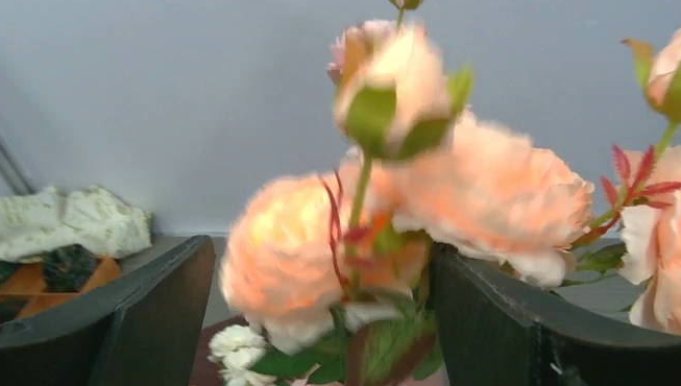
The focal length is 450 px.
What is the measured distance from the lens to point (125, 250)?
2.689 feet

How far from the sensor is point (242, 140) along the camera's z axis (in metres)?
0.737

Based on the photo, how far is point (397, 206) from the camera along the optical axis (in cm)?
13.0

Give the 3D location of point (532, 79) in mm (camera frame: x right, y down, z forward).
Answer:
(254, -150, 603)

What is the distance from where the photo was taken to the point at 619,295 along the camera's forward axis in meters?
0.621

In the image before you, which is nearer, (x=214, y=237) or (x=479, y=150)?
(x=479, y=150)

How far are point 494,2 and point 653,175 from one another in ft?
1.514

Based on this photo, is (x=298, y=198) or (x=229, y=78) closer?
(x=298, y=198)

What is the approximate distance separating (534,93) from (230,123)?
45.2 centimetres

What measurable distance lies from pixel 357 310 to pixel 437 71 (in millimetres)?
81

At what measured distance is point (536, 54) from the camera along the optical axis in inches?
22.92

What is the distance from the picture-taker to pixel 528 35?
57.1 centimetres

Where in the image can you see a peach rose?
(302, 249)

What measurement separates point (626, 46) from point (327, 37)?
374 mm

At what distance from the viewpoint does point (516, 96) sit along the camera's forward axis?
0.620 m

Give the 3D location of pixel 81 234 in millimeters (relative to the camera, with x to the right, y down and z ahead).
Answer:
(-457, 73, 779)

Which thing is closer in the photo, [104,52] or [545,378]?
[545,378]

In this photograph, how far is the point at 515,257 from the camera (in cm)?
13.6
